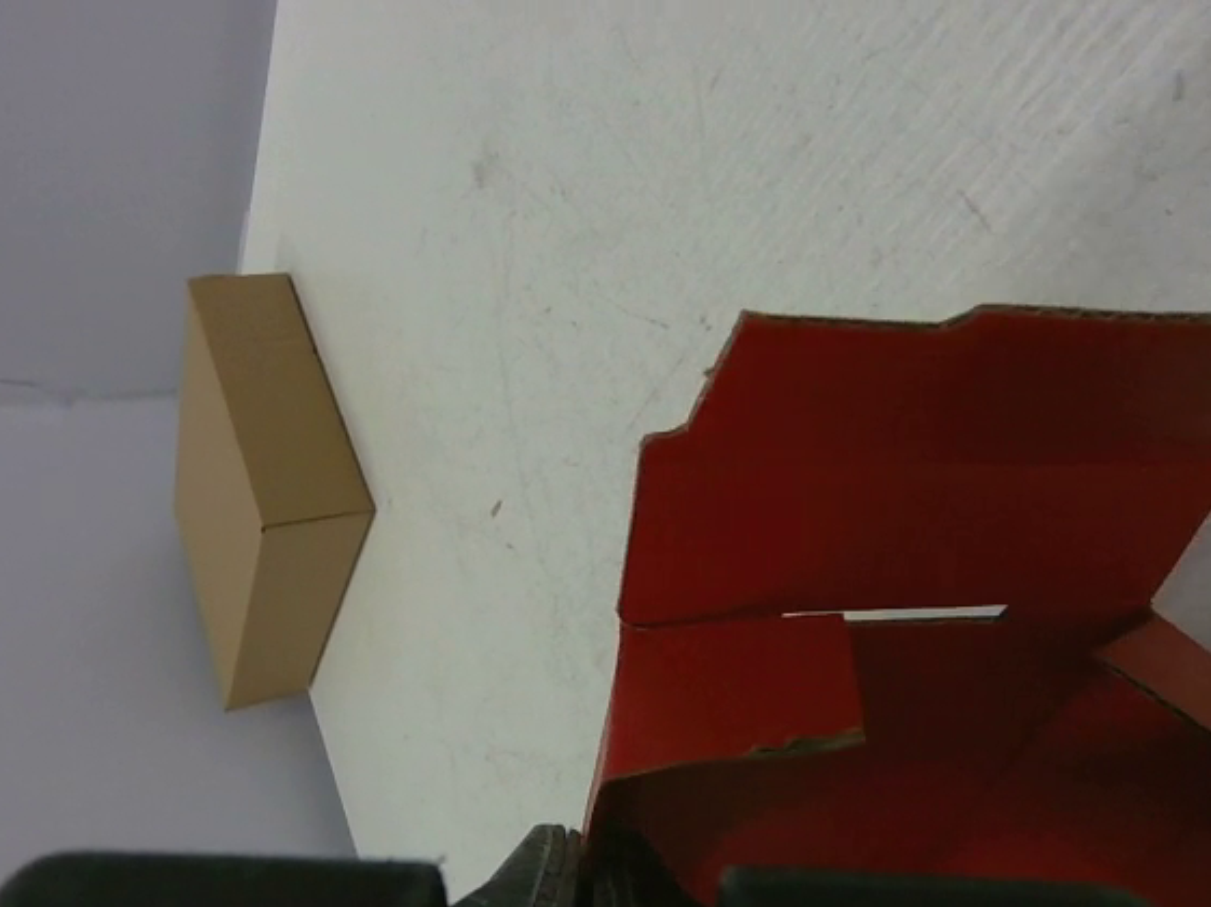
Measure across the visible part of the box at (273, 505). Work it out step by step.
True size ≈ 28.4 cm
Opposite edges: (216, 278), (315, 672)
Apparent size = √((315 - 216)² + (672 - 278)²) = 406 px
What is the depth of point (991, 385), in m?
0.090
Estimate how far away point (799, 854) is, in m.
0.149
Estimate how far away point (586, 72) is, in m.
0.250
